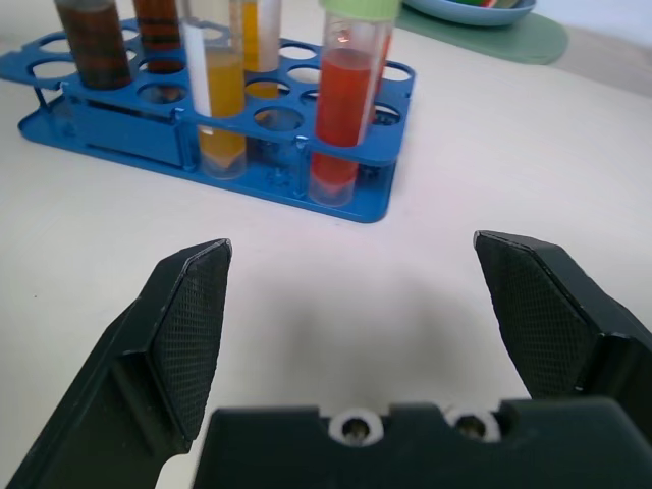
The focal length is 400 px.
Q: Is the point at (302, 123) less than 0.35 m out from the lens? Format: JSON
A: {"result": true}
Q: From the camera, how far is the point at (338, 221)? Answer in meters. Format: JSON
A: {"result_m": 0.233}
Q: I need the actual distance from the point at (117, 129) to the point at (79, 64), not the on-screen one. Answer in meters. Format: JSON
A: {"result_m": 0.037}
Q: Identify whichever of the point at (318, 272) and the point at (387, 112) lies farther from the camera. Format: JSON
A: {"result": "point at (387, 112)"}
